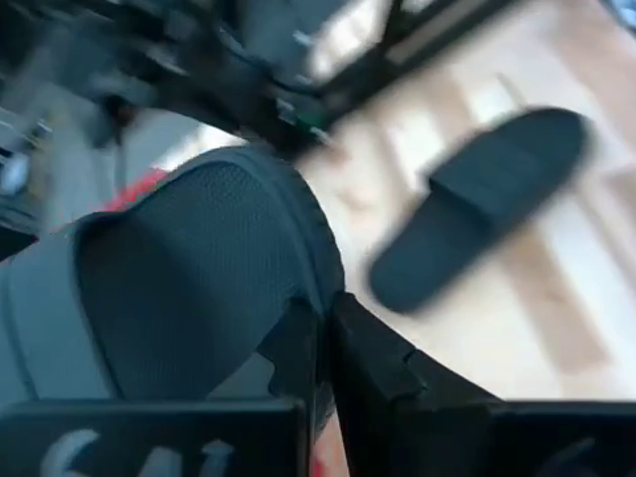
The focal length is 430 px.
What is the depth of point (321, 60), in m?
0.626
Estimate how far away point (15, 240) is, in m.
3.280
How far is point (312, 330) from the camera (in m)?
0.083
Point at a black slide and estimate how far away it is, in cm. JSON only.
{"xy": [514, 163], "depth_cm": 36.0}
